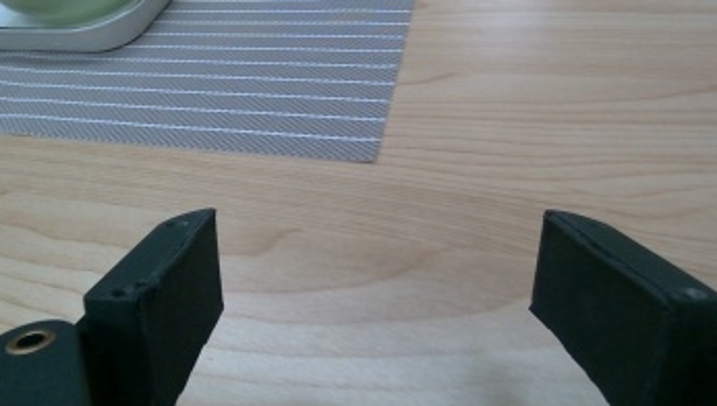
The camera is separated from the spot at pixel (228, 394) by 13.1 centimetres.
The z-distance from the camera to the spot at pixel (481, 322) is 13.7 centimetres.
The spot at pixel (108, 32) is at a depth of 24.5 centimetres.
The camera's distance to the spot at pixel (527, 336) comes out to 13.3 centimetres.
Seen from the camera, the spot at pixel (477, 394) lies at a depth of 12.5 centimetres.
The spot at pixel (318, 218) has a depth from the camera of 16.8 centimetres.
